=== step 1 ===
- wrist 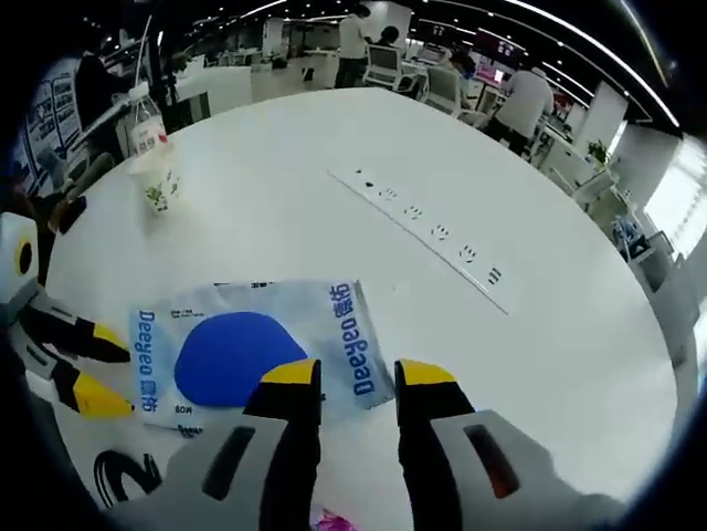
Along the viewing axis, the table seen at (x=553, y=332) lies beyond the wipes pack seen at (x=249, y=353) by 5 centimeters.
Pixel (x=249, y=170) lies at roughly 29 centimeters from the camera.
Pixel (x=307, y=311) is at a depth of 17 centimeters.
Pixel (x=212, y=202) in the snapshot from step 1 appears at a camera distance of 25 centimeters.
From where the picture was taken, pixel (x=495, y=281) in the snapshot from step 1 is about 23 centimeters away.
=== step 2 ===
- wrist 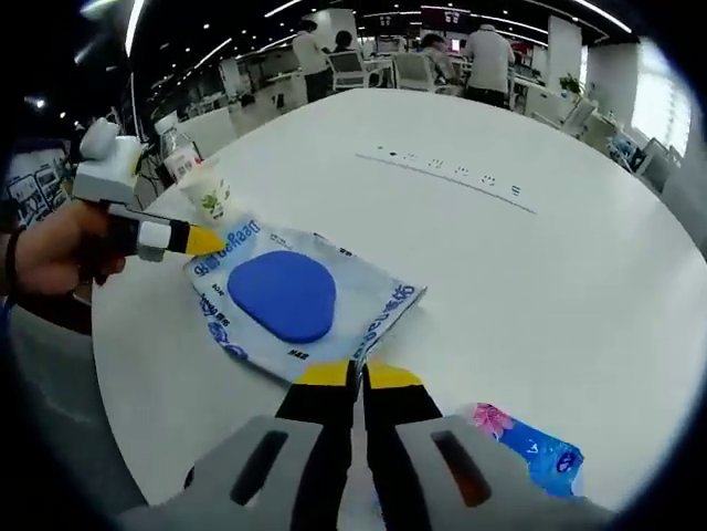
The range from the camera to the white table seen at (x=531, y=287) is 17 centimeters.
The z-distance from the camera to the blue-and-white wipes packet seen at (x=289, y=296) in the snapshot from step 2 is 18 centimeters.
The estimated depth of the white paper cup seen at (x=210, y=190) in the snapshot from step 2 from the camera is 24 centimeters.
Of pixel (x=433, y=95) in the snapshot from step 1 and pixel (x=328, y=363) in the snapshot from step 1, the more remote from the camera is pixel (x=433, y=95) in the snapshot from step 1.
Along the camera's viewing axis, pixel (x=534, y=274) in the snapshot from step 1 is 24 centimeters out.
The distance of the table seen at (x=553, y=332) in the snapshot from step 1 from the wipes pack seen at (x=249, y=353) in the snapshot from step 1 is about 31 centimeters.
